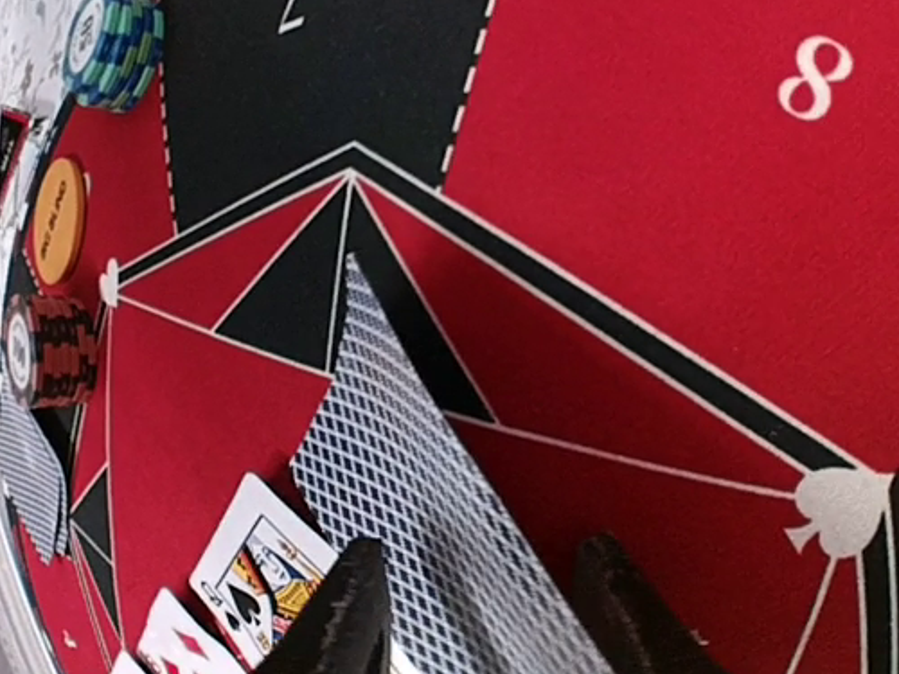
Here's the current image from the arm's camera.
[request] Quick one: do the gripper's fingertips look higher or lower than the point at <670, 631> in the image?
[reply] Higher.
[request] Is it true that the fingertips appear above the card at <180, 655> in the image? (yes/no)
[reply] Yes.
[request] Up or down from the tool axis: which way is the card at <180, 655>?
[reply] Down.
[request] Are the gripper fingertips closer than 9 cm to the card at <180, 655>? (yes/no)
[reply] No.
